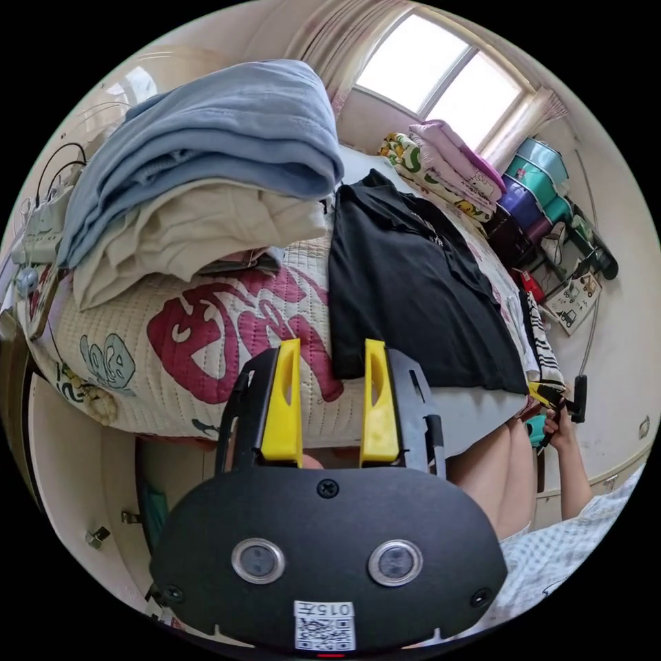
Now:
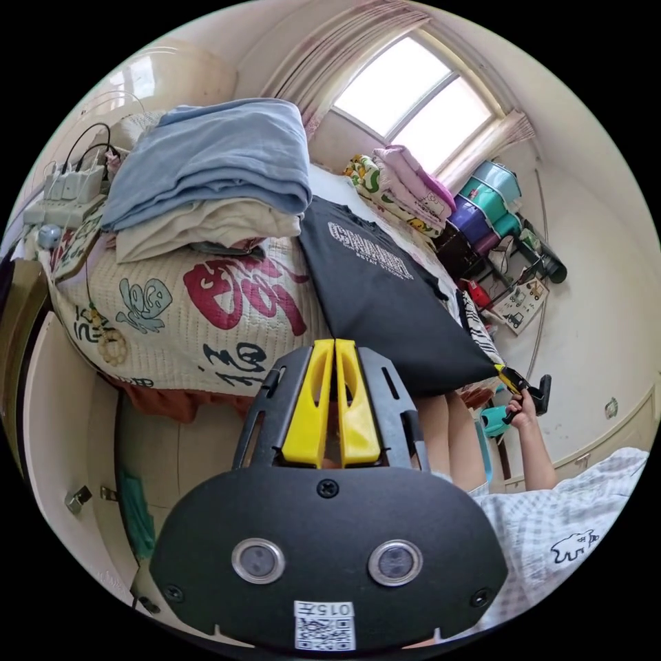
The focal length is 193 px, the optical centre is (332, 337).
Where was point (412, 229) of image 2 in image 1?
[461, 212]
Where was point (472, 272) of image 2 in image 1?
[524, 261]
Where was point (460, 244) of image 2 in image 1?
[512, 229]
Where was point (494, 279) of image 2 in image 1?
[547, 270]
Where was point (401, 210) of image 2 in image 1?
[448, 191]
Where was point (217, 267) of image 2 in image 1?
[199, 300]
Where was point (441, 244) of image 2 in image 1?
[492, 230]
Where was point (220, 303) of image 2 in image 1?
[203, 364]
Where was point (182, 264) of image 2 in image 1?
[149, 303]
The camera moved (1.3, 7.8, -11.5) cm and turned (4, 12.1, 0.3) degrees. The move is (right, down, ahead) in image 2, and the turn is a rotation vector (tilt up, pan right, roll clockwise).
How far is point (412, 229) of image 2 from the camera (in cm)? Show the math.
In image 1: (461, 212)
Lens distortion: too large to triangulate
Estimated depth ≈ 142.8 cm
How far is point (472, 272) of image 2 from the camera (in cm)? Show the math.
In image 1: (524, 261)
Lens distortion: too large to triangulate
Estimated depth ≈ 195.7 cm
